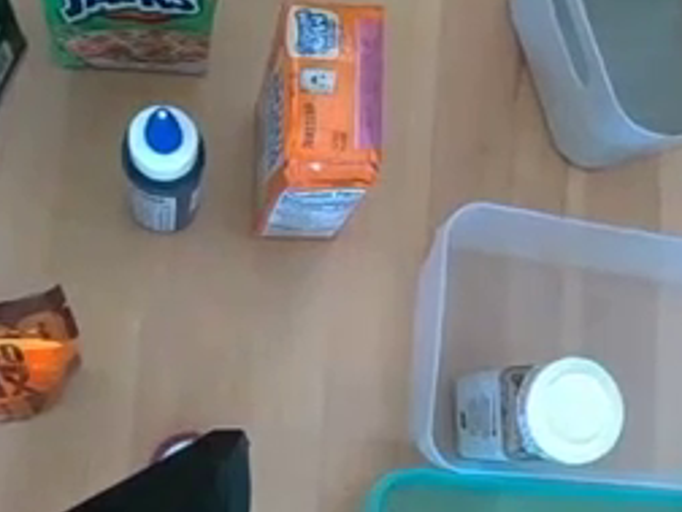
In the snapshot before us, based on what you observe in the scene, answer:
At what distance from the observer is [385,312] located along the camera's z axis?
0.466 meters

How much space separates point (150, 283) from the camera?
0.447 metres

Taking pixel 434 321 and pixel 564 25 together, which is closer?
pixel 434 321

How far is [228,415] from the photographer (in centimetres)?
44.0

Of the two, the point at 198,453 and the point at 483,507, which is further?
the point at 483,507

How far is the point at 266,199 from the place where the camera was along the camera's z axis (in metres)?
0.415

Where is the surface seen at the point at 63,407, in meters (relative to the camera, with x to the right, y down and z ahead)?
(-0.130, 0.072, 0.427)

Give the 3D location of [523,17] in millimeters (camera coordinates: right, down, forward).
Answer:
(103, -133, 498)

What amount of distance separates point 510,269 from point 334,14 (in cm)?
18.8

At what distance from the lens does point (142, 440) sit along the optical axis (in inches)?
16.93

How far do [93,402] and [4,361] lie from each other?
8.1cm

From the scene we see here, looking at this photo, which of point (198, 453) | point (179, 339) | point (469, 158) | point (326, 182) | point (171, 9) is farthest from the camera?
point (469, 158)

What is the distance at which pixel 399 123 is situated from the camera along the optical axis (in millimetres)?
489

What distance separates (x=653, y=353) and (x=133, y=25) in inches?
12.73

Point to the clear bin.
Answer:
[607, 329]

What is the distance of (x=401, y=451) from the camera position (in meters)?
0.452

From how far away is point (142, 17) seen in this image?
0.415 meters

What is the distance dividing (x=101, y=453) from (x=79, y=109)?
17.0cm
